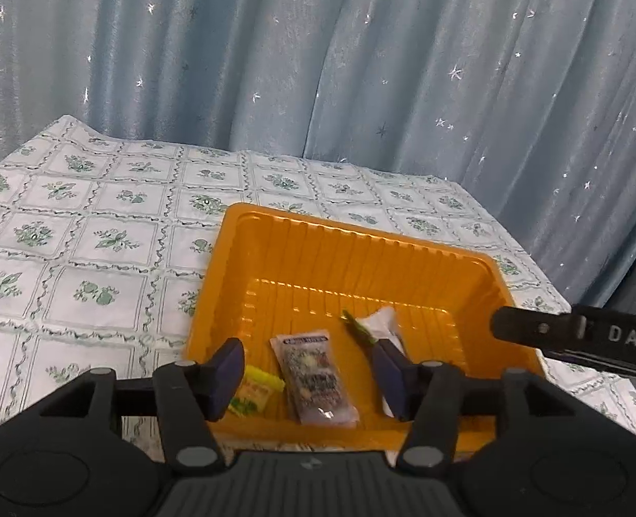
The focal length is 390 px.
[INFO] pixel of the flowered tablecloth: (x=36, y=262)
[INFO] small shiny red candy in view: no
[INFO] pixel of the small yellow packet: (x=256, y=391)
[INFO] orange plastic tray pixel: (x=362, y=246)
